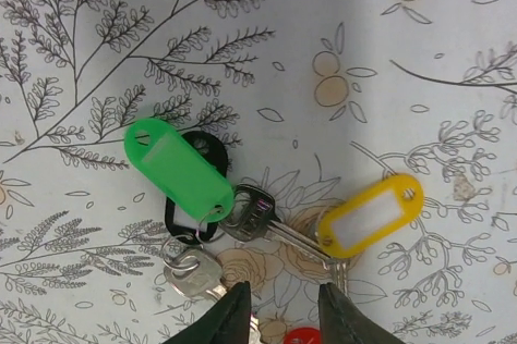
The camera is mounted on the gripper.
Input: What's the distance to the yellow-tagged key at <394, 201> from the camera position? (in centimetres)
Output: Close to 17.9 centimetres.
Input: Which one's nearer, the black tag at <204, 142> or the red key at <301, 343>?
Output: Going with the black tag.
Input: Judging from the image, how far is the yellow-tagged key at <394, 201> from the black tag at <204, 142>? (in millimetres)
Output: Just about 81 millimetres.
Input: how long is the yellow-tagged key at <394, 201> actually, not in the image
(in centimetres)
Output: I make the yellow-tagged key at <394, 201> about 4.9 centimetres.
